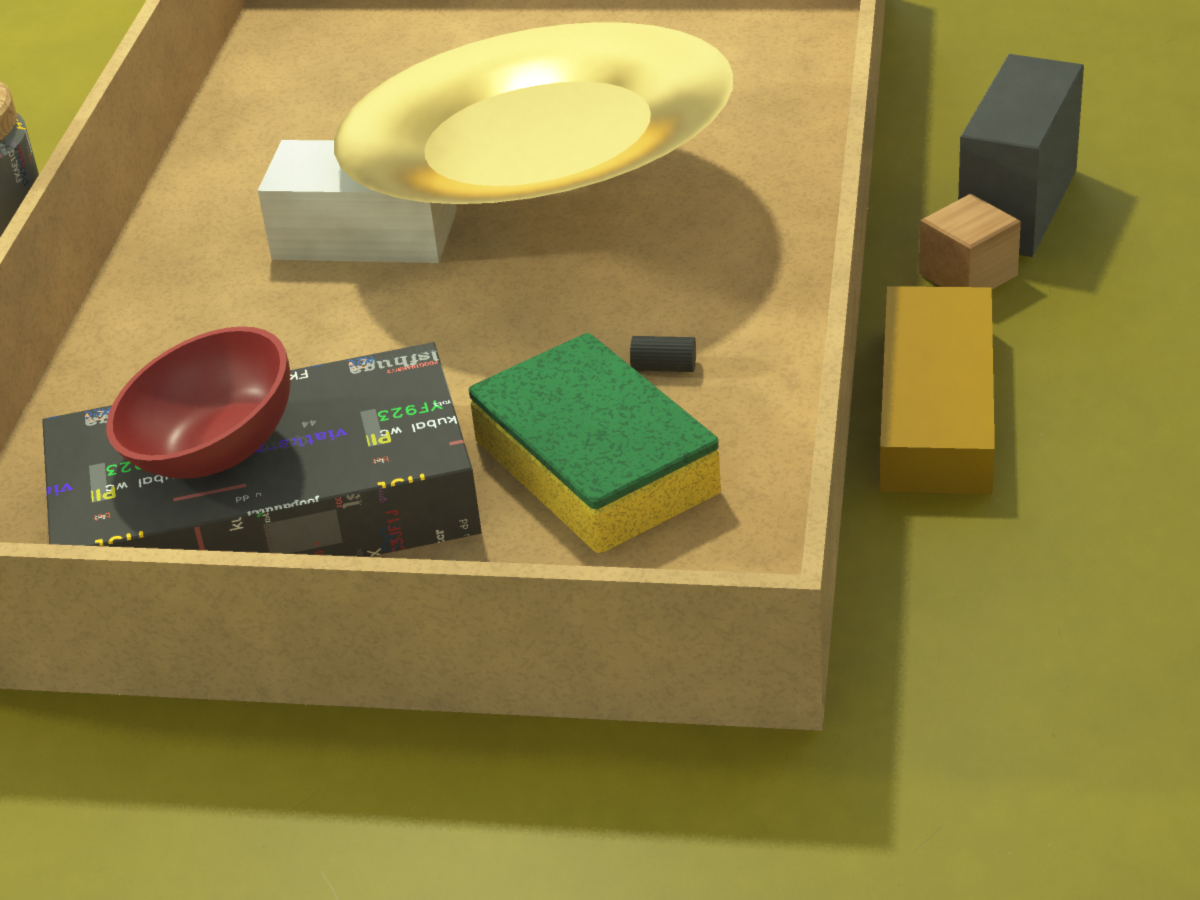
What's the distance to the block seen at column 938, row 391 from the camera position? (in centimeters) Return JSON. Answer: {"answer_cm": 98.3}
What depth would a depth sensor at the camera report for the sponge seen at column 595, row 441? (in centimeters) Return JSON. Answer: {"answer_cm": 95.9}
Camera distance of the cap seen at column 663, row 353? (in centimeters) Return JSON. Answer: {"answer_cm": 103.6}
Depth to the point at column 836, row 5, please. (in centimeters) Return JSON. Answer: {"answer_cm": 131.1}
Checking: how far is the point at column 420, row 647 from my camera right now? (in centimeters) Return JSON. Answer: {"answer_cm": 86.7}
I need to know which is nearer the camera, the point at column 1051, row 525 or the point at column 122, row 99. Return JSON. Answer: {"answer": "point at column 1051, row 525"}
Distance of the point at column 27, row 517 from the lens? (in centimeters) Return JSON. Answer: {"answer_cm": 99.8}
